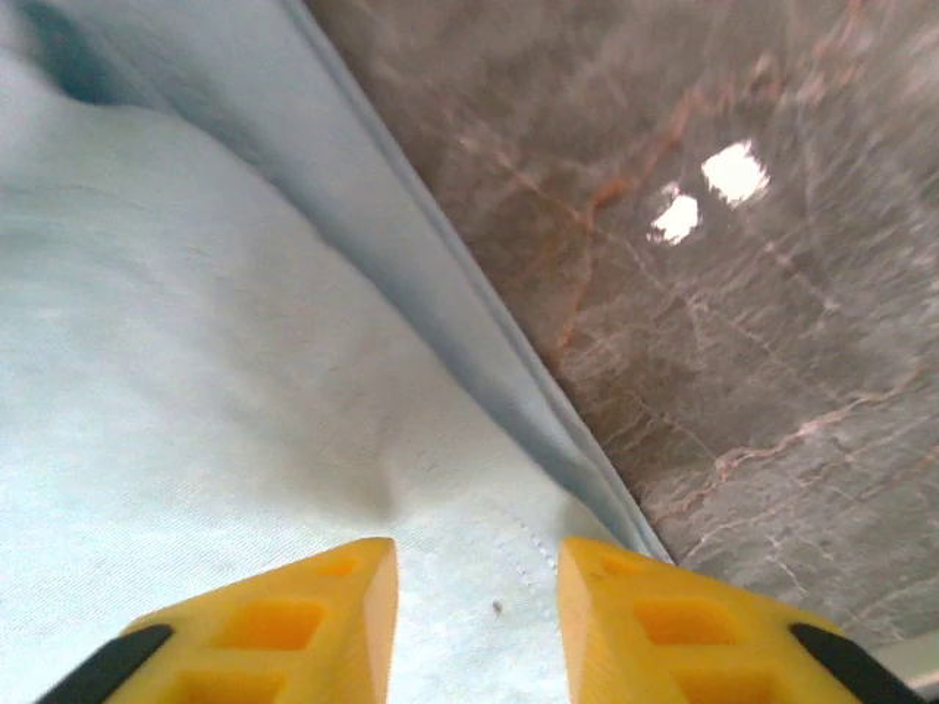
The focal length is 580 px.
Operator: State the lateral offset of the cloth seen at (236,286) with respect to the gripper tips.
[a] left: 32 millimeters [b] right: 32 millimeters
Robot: a
